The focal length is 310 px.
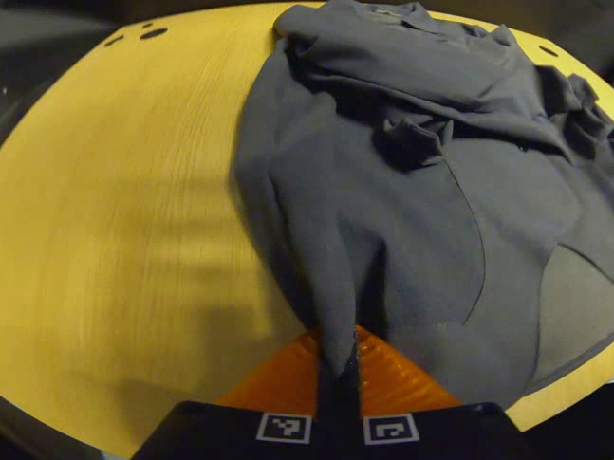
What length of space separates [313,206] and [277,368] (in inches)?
3.84

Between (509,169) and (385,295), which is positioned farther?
(509,169)

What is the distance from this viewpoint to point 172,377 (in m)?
0.126

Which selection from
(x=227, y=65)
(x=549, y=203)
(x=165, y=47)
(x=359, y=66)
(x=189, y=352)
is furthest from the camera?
(x=165, y=47)

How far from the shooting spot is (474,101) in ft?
0.625

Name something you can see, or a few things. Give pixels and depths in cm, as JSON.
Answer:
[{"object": "collar", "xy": [390, 12], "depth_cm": 40.4}, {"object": "dark grey garment", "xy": [418, 178], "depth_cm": 18.5}, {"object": "round wooden table", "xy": [114, 216], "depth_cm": 18.2}]

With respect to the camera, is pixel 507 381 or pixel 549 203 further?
pixel 549 203

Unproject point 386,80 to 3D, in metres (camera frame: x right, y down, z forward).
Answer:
(0.060, -0.131, 0.202)

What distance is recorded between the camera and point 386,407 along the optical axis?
0.078m

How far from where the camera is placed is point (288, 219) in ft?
0.537

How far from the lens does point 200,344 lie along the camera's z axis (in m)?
0.137

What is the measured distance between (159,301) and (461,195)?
19.5 cm

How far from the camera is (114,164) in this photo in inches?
8.32

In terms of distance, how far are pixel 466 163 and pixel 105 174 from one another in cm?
28.1

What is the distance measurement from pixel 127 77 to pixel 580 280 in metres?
0.522

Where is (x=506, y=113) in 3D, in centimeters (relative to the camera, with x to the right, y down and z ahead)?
(16.6, -10.9, 19.7)

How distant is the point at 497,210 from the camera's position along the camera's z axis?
169 millimetres

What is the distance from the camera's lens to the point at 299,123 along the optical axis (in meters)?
0.212
